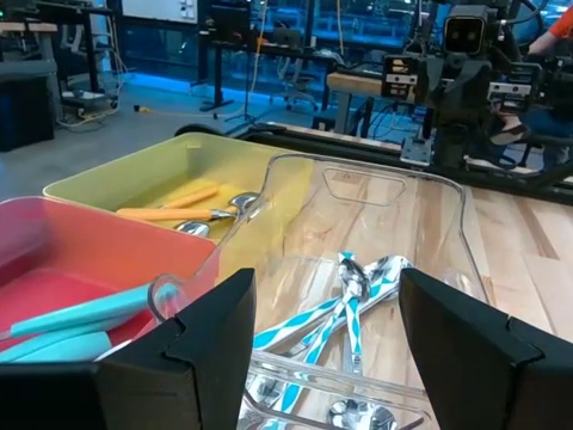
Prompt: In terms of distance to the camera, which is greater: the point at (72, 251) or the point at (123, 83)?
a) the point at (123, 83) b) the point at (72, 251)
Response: a

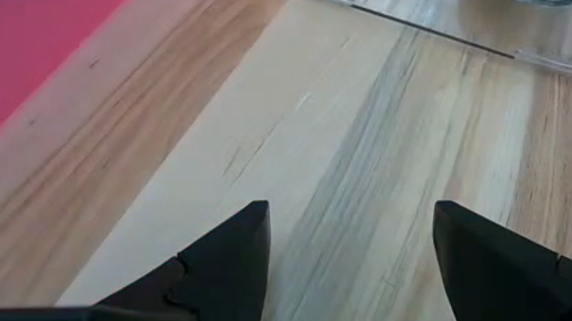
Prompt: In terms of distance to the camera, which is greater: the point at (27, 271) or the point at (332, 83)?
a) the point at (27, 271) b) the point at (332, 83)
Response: b

